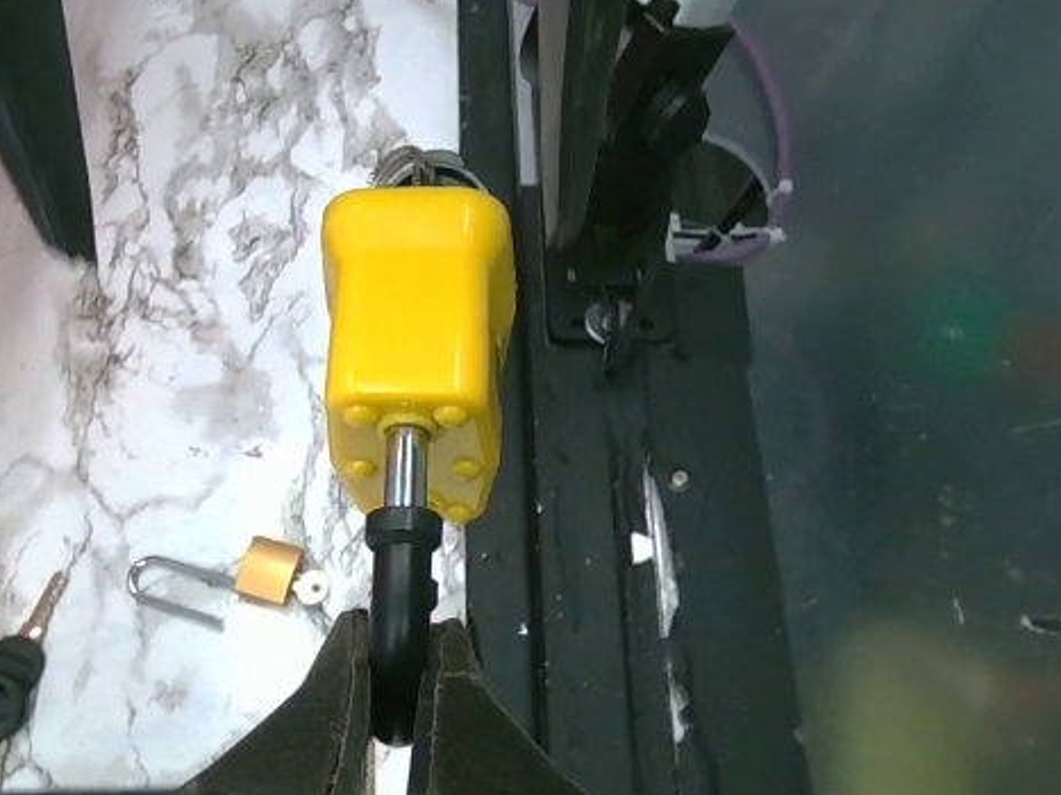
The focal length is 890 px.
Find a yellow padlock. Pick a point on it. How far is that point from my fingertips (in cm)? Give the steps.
Where the fingertips would meet: at (406, 638), depth ≈ 14.9 cm
Yellow padlock: at (416, 255), depth ≈ 12.6 cm
Forward = object depth - fingertip depth = 12.6 - 14.9 = -2.3 cm
Right of the fingertips ≈ 0.2 cm
Down from the fingertips ≈ -5.7 cm
Total distance = sqrt(forward^2 + right^2 + down^2) = sqrt((-2.3)^2 + 0.2^2 + (-5.7)^2) = 6.1 cm
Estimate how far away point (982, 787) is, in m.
0.42
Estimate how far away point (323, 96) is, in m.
0.55
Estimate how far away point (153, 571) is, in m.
0.44
